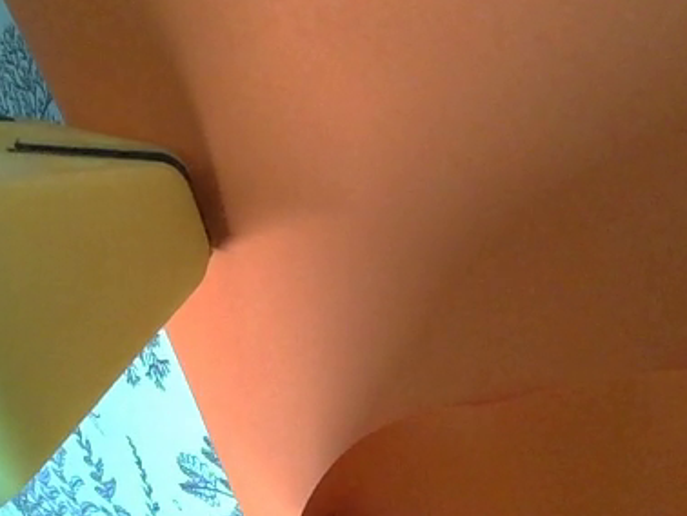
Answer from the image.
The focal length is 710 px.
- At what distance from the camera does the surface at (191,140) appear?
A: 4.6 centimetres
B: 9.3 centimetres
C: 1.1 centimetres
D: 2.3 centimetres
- B
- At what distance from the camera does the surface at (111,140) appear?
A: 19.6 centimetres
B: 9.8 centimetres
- B
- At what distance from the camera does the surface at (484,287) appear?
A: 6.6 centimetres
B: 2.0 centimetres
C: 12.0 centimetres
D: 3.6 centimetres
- A
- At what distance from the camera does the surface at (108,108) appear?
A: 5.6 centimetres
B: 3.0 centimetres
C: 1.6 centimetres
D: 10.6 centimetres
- D
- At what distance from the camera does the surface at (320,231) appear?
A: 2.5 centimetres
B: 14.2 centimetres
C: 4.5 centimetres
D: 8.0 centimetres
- D
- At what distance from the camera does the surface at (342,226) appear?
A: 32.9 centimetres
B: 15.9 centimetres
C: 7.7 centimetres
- C
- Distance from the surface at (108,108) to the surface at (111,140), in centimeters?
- 1.0 centimetres
